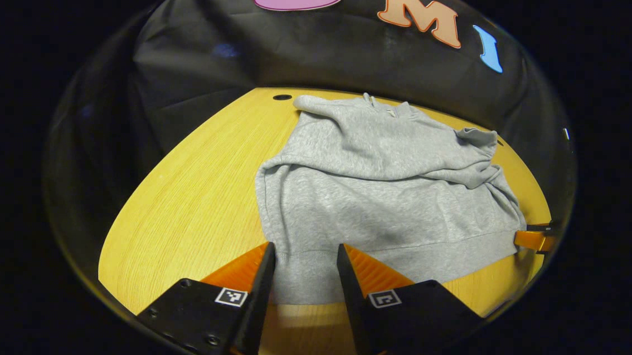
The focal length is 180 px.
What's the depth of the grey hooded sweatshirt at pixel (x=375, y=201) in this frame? Approximately 18.3 centimetres
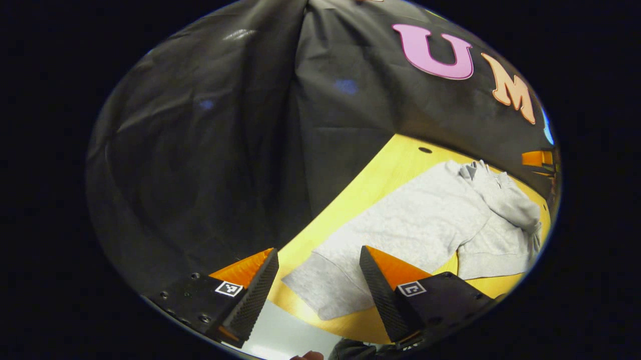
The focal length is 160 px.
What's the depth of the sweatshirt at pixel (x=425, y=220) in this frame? Approximately 20.4 centimetres
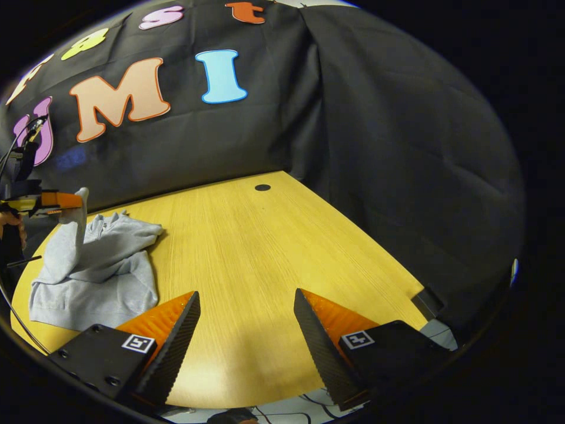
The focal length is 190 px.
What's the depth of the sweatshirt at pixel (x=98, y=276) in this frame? Approximately 23.0 centimetres
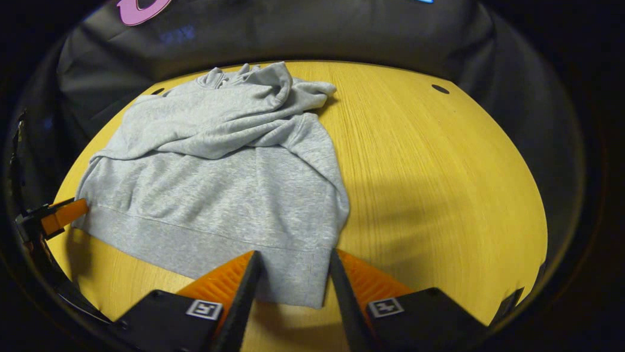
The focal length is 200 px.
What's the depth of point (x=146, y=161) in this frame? Approximately 19.5 centimetres
